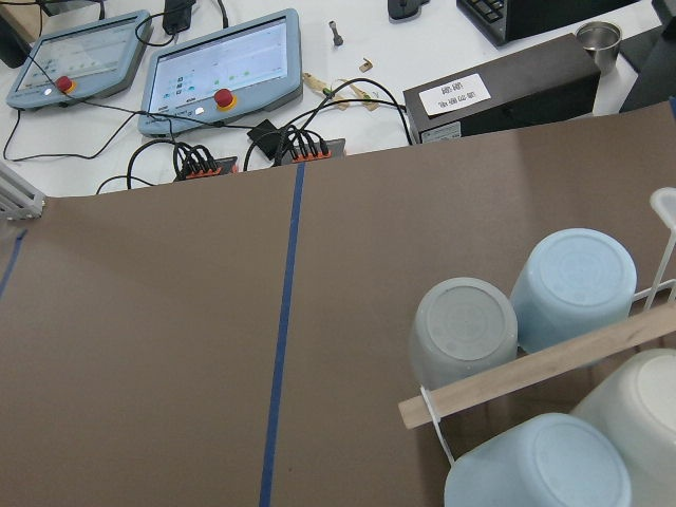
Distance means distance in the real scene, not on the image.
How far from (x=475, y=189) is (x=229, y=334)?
11.64 inches

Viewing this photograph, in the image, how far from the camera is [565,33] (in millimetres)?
686

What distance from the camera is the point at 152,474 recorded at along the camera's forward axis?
45.3cm

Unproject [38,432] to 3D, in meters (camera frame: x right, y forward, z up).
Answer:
(-0.314, 0.508, -0.189)

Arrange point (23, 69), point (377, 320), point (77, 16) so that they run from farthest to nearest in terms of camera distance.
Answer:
point (77, 16) → point (23, 69) → point (377, 320)

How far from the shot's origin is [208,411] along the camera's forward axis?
468 mm

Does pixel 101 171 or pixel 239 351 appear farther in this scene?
pixel 101 171

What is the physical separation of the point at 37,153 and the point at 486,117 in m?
0.830

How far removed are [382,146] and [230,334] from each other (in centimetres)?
35.7

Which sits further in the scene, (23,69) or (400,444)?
(23,69)

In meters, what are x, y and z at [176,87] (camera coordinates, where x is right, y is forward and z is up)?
(-0.287, 0.864, 0.292)

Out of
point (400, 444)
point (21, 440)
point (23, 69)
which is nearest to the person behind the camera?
point (400, 444)

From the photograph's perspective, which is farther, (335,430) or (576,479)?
(335,430)

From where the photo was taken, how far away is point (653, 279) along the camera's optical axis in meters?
0.417

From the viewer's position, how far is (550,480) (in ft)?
0.739

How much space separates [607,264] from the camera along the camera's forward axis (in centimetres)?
27.5

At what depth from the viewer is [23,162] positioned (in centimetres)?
93.5

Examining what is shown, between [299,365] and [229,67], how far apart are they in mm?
596

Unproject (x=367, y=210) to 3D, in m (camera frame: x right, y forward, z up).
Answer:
(0.030, 0.532, 0.045)

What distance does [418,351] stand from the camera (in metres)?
0.287

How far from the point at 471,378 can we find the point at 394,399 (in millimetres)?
190

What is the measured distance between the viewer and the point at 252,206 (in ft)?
1.901

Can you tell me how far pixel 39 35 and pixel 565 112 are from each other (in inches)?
46.04
